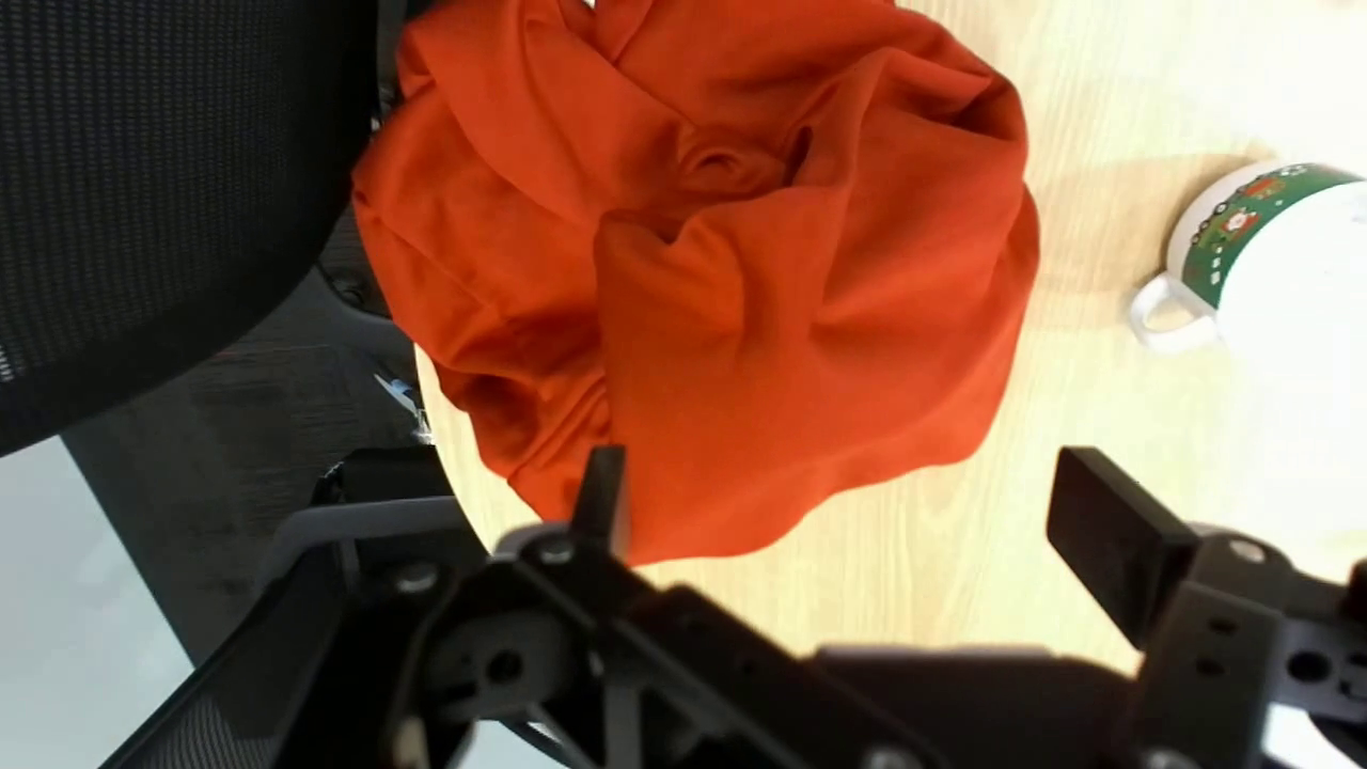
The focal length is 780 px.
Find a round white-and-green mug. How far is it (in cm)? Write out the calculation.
Location: (1265, 276)
Edges: (1247, 167), (1247, 349)
Apparent span = 349 - 167 = 182 px
True span ≈ 11.2 cm
Distance from the camera = focal length × true span / apparent span = 780 × 11.2 / 182 = 48.0 cm
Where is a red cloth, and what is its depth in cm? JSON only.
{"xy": [562, 193], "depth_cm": 42.4}
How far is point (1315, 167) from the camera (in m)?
0.463
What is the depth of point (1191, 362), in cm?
57.0
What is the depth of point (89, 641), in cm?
127.1
